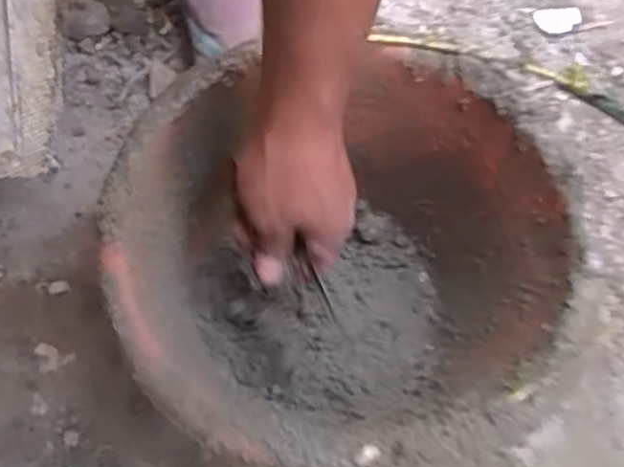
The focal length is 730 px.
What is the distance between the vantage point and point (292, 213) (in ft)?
1.377

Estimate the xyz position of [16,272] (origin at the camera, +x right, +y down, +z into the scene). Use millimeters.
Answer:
(-240, 31, 587)

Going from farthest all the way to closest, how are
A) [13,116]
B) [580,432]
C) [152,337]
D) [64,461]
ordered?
[580,432] > [64,461] > [13,116] > [152,337]

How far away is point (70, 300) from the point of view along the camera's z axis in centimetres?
59.2

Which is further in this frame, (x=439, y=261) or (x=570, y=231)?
(x=439, y=261)

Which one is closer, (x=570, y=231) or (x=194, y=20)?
(x=570, y=231)

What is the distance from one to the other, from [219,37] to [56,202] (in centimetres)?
20.1

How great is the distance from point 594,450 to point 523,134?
0.924ft

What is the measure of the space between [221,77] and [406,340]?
0.261 meters

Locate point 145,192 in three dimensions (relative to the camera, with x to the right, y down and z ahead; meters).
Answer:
(-0.101, -0.025, 0.438)

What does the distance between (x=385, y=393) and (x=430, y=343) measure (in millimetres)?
69

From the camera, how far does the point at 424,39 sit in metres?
0.478

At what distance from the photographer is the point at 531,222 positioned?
1.607ft

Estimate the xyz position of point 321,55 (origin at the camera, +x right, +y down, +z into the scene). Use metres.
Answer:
(0.004, -0.088, 0.356)

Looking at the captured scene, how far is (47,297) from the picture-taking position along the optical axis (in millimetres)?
589

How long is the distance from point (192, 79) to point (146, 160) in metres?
0.062

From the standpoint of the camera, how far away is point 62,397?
22.41 inches

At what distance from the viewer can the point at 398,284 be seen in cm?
61.5

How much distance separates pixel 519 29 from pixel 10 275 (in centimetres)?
53.6

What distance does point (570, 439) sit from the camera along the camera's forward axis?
612 mm

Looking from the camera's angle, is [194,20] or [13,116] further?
[194,20]

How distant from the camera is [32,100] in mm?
446

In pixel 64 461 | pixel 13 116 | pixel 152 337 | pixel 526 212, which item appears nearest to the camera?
pixel 152 337
